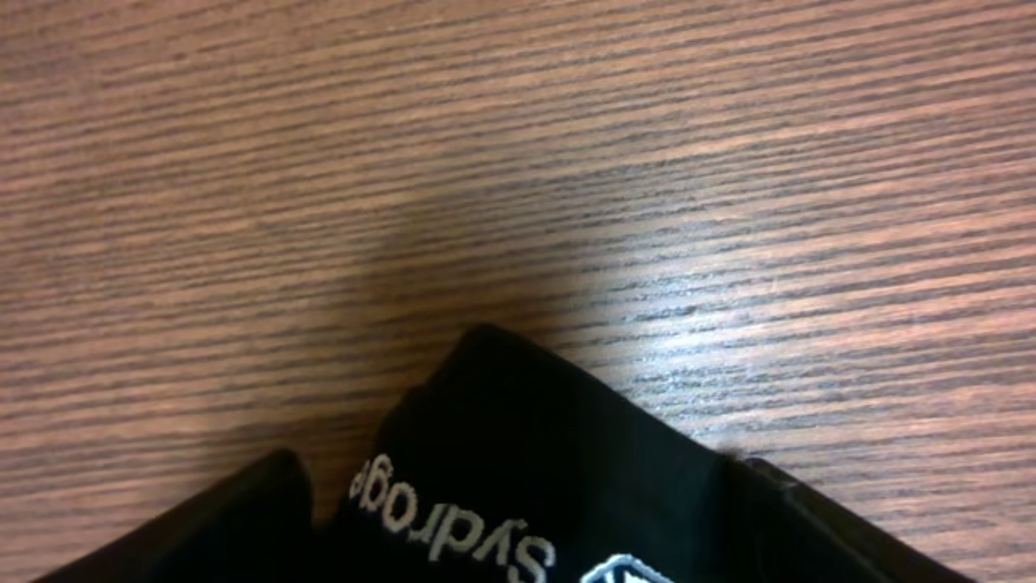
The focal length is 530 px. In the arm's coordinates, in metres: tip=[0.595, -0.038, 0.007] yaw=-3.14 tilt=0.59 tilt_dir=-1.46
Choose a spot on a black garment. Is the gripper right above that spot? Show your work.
Black garment: at (526, 485)
Where the gripper would land: (514, 479)
Error right in the image ≈ 0.003 m
Error up in the image ≈ 0.002 m
Image right, in the arm's axes = (cos(yaw), sin(yaw)) = (cos(-3.14), sin(-3.14)) = (-1.000, -0.002)
Image up, in the arm's axes = (-sin(yaw), cos(yaw)) = (0.002, -1.000)
Move = error right × image right + error up × image up = 0.003 × (-1.000, -0.002) + 0.002 × (0.002, -1.000) = (-0.003, -0.002) m
Target = tip + move = (0.595, -0.038) + (-0.003, -0.002) = (0.592, -0.040) m
Length of the move = √((-0.003)² + (-0.002)²) = 0.004 m
Lined up (within 0.02 m)? 0.004 < 0.02, so yes
